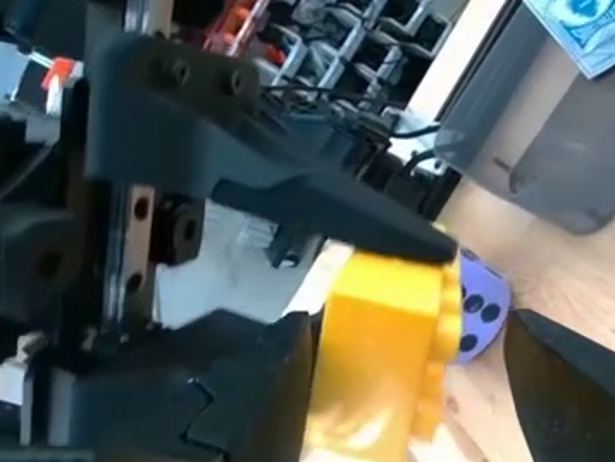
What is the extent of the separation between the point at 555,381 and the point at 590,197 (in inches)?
12.66

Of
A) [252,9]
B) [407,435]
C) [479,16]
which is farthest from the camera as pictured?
[252,9]

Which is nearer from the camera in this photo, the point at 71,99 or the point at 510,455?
the point at 71,99

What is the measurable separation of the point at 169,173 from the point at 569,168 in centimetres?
38.1

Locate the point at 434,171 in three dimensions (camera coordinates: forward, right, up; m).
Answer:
(0.547, 0.128, 0.059)

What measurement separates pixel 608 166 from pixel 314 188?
31.0 cm

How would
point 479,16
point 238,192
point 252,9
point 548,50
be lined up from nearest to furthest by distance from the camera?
point 238,192 → point 548,50 → point 479,16 → point 252,9

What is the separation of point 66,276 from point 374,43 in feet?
6.828

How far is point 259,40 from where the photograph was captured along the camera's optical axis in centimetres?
201.6

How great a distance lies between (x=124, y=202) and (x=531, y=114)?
43.3cm

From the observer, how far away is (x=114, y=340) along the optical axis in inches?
5.79

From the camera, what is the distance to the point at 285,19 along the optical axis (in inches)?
78.75

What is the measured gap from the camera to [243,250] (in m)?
3.399

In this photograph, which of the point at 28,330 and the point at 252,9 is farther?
the point at 252,9

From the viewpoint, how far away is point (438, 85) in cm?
65.0

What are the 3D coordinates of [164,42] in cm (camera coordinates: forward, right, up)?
(11.9, -2.9, 3.9)

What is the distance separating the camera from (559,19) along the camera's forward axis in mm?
408

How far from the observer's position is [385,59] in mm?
2080

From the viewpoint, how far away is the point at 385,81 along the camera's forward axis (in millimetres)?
2103

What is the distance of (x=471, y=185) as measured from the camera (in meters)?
0.525

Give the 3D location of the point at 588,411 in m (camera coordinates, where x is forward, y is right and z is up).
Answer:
(0.071, 0.038, -0.024)

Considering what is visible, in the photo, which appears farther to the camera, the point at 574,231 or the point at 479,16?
the point at 479,16
